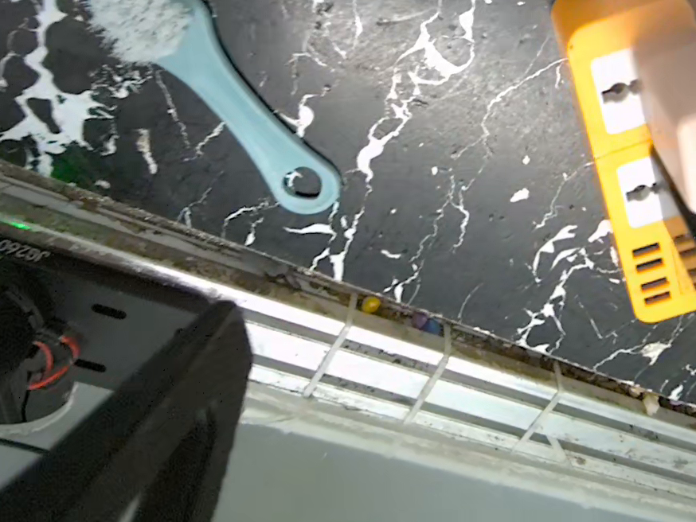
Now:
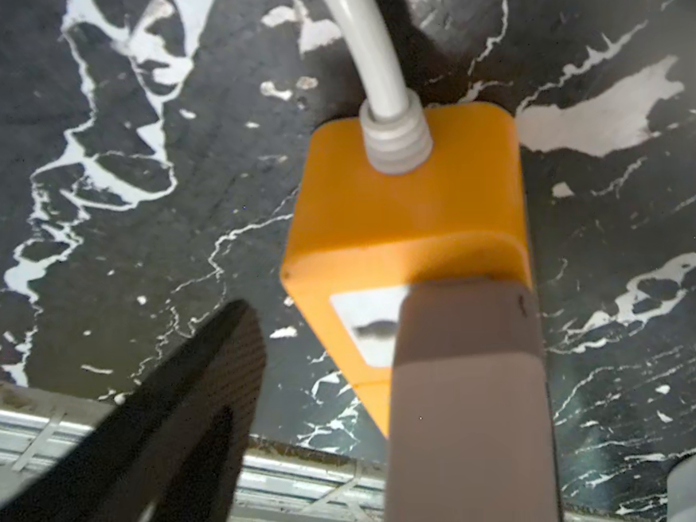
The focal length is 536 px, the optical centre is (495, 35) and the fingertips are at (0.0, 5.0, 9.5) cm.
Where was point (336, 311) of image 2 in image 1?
[593, 77]
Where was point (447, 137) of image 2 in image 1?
out of view
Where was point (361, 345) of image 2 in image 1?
[605, 111]
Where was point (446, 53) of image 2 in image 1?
out of view
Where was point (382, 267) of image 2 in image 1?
[617, 34]
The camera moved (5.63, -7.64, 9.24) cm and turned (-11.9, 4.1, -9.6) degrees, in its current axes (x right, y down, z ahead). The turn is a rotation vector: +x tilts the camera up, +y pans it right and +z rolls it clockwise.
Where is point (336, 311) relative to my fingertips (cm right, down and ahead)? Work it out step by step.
In image 1: (593, 77)
Lens distortion: small
With the camera's turn undone = (593, 77) rotated by (11.9, -4.1, 9.6) degrees = (555, -22)
Shift in y = -22 - 311 = -333 px
Pixels from centre = -22 - 35 = -57 px
Depth = (focal length · move down - pixels from centre · move ahead) / shift = (536 · (-7.64) - (-57) · 9.24) / (-333) = (-4095.04 - (-526.68)) / (-333) = -3568.36 / (-333) = 10.7 cm
Right of the camera ≈ -3.2 cm
Down from the camera ≈ 5.2 cm
Offset = (right, down, depth) - fingertips = (-3.2, 5.2, 10.7) - (0.0, 5.0, 9.5) = (-3.2, 0.2, 1.2) cm
Between the fingers? maybe
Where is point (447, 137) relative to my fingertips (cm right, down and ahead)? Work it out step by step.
In image 1: out of view, so can't triangulate
Depth ≈ 11.4 cm
Right of the camera ≈ -1.0 cm
Down from the camera ≈ 2.0 cm
Offset = (right, down, depth) - fingertips = (-1.0, 2.0, 11.4) - (0.0, 5.0, 9.5) = (-1.0, -3.0, 1.9) cm
Between the fingers? no
